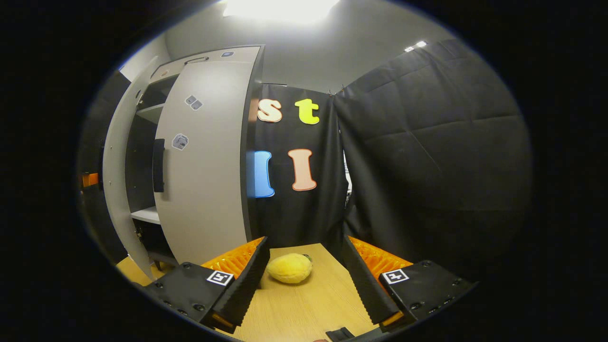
1. distance from camera to the yellow plush ball @ (289,268)?
49.3 cm
2. The surface at (329,283) and the surface at (289,92): which one is nearer to the camera?
the surface at (329,283)
3. is the surface at (323,219) closer than 50 cm to the camera
Write 1 for yes and 0 for no.
0
4. Estimate depth: the surface at (387,85).
63.0 cm
5. How far back from the lens is the surface at (278,65)?
103.8 cm
6. What distance separates the surface at (294,189) from the yellow plush ball @ (289,268)?
52.8 cm
7. What's the distance to the surface at (294,189) from the camera position?
91.1 cm
8. How much distance lies between the surface at (278,65) and the surface at (329,283), point to point?
178.5 cm
